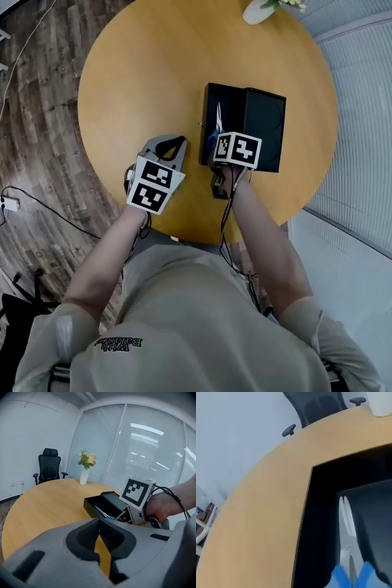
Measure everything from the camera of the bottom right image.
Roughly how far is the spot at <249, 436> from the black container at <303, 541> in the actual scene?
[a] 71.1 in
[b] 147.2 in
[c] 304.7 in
[a] 71.1 in
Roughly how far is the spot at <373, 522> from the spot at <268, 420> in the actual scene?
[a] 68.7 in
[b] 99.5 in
[a] 68.7 in
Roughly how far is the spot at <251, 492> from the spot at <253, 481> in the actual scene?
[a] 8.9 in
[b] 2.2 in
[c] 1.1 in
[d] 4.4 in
[b] 2.2 in
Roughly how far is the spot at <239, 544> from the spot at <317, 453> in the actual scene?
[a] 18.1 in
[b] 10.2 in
[b] 10.2 in
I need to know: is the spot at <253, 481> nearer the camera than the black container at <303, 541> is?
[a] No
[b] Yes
[a] No
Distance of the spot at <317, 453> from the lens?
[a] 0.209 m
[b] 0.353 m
[b] 0.353 m
